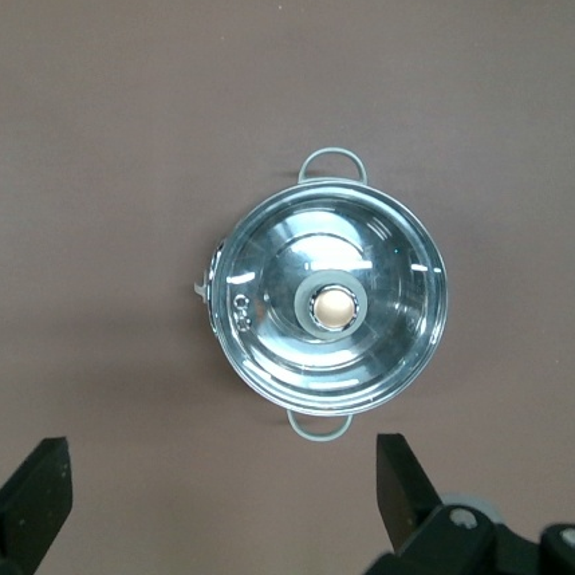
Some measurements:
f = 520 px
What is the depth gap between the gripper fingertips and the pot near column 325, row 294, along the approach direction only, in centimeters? The approach depth from the fingertips to the pot near column 325, row 294 is about 31.8 centimeters.
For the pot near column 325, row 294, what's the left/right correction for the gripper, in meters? Compared with the fingertips, the pot near column 325, row 294 sits off to the side by 0.076 meters right.
